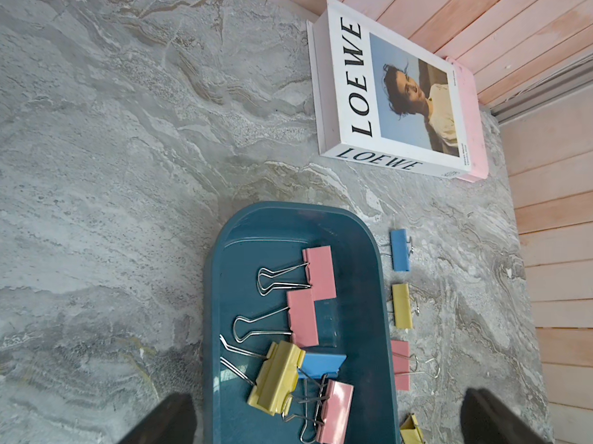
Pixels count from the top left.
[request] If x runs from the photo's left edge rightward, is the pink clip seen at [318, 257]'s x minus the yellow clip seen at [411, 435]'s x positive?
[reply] no
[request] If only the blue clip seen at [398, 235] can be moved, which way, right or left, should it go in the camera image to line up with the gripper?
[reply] left
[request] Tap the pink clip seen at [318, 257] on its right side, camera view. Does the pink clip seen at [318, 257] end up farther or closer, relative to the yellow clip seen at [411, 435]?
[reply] farther
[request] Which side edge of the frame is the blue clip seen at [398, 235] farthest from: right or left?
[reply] left
